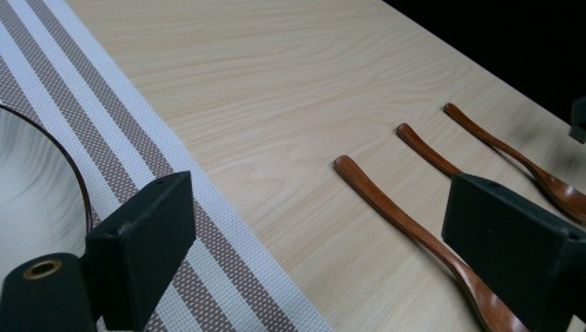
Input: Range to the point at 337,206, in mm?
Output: About 203 mm
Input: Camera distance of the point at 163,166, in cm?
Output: About 18.2 cm
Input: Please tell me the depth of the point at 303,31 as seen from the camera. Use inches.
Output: About 14.3 in
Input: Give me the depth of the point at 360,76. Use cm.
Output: About 33.3 cm
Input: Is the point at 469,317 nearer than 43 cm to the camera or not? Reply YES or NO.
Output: YES
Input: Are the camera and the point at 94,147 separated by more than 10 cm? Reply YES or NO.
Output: YES
